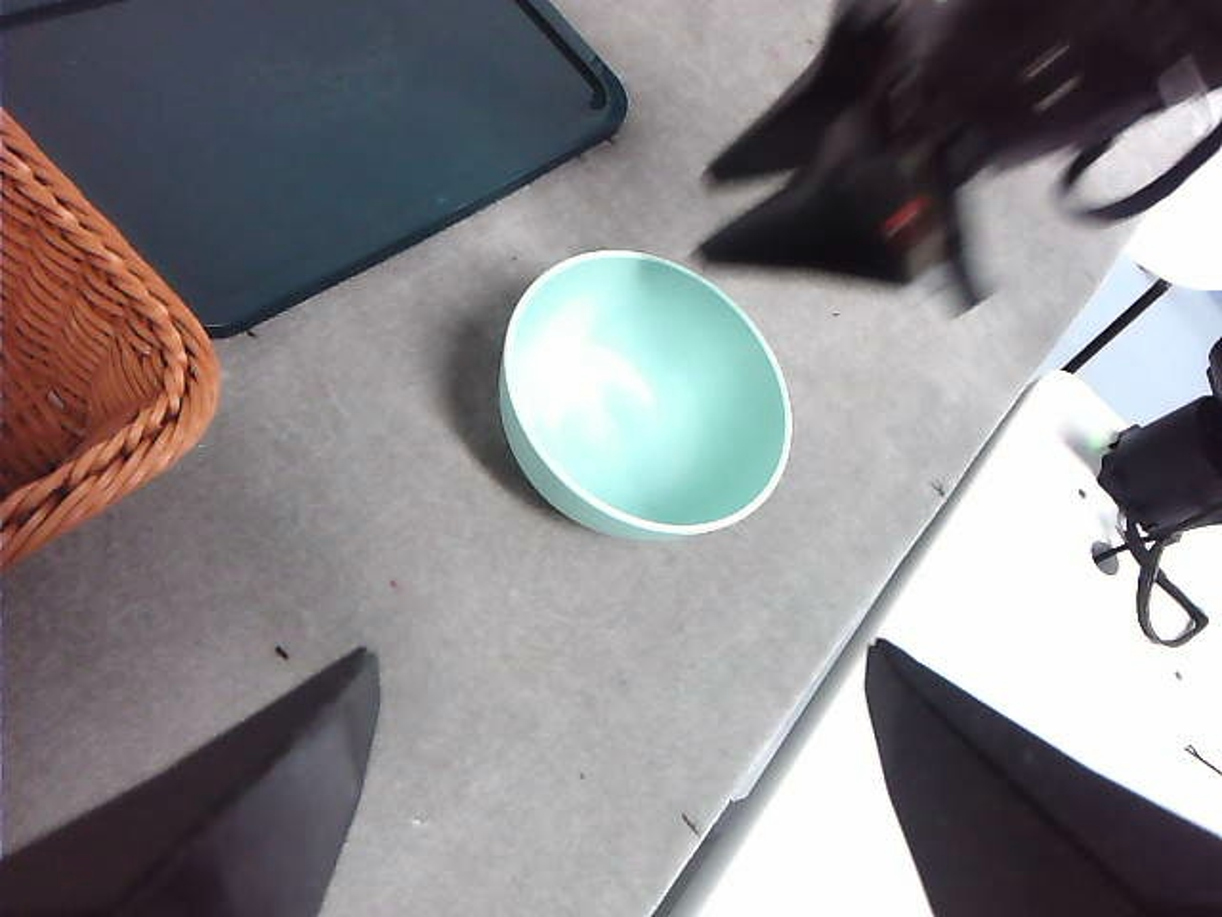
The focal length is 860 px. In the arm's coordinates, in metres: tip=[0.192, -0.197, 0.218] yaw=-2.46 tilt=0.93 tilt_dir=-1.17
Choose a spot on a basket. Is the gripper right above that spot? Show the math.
Basket: pixel (107, 363)
Spot straight below the gripper: (419, 833)
Offset right in the image ≈ -0.117 m
Offset up in the image ≈ 0.123 m
Image right, in the arm's axes = (cos(yaw), sin(yaw)) = (cos(-2.46), sin(-2.46)) = (-0.777, -0.630)
Image up, in the arm's axes = (-sin(yaw), cos(yaw)) = (0.630, -0.777)
Move = offset right × image right + offset up × image up = -0.117 × (-0.777, -0.630) + 0.123 × (0.630, -0.777) = (0.168, -0.022) m
Target = tip + move = (0.192, -0.197) + (0.168, -0.022) = (0.360, -0.219) m
Length of the move = √(0.168² + (-0.022)²) = 0.169 m
Lined up (within 0.02 m)? 0.169 ≥ 0.02, so no
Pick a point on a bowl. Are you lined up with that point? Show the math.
Bowl: pixel (646, 419)
Spot straight below the gripper: (419, 833)
Offset right in the image ≈ 0.079 m
Offset up in the image ≈ 0.172 m
Image right, in the arm's axes = (cos(yaw), sin(yaw)) = (cos(-2.46), sin(-2.46)) = (-0.777, -0.630)
Image up, in the arm's axes = (-sin(yaw), cos(yaw)) = (0.630, -0.777)
Move = offset right × image right + offset up × image up = 0.079 × (-0.777, -0.630) + 0.172 × (0.630, -0.777) = (0.047, -0.183) m
Target = tip + move = (0.192, -0.197) + (0.047, -0.183) = (0.239, -0.380) m
Length of the move = √(0.047² + (-0.183)²) = 0.189 m
Lined up (within 0.02 m)? 0.189 ≥ 0.02, so no
